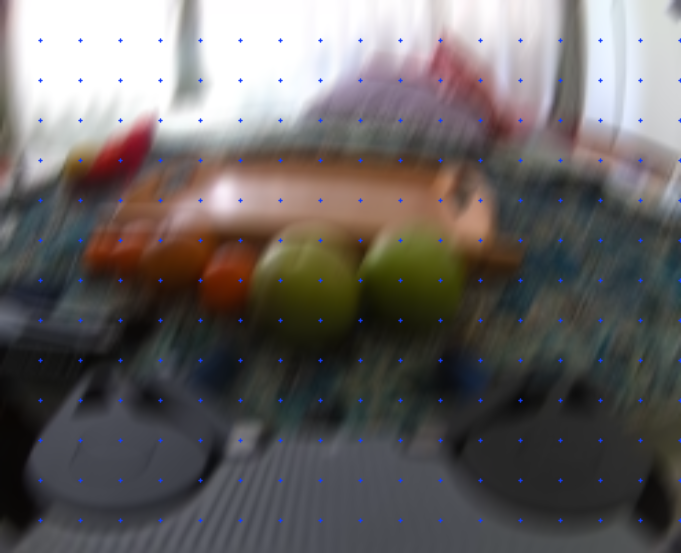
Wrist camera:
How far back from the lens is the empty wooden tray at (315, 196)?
The range from the camera to the empty wooden tray at (315, 196) is 32.7cm.
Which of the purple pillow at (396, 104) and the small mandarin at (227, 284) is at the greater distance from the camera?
Given the purple pillow at (396, 104) and the small mandarin at (227, 284), the farther one from the lens is the purple pillow.
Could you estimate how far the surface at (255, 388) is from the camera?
The z-distance from the camera to the surface at (255, 388) is 12.6cm.
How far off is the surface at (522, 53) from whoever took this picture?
From the viewpoint of this photo, the surface at (522, 53) is 121.6cm away.
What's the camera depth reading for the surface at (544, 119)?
The camera sees the surface at (544, 119) at a depth of 136.2cm.
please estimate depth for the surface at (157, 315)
The surface at (157, 315) is at a depth of 16.8cm.
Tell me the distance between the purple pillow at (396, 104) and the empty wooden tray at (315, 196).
The purple pillow at (396, 104) and the empty wooden tray at (315, 196) sit about 78.3cm from each other.
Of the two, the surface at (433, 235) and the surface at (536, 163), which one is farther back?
Between the surface at (433, 235) and the surface at (536, 163), the object deeper in the scene is the surface at (536, 163).
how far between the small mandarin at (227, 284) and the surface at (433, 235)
Measured point to point, the small mandarin at (227, 284) and the surface at (433, 235) are 11.0cm apart.
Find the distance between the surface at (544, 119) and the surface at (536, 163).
Between the surface at (544, 119) and the surface at (536, 163), the distance is 106.0cm.
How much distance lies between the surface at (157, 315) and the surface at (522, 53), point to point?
As the crow flies, the surface at (157, 315) to the surface at (522, 53) is 197.5cm.
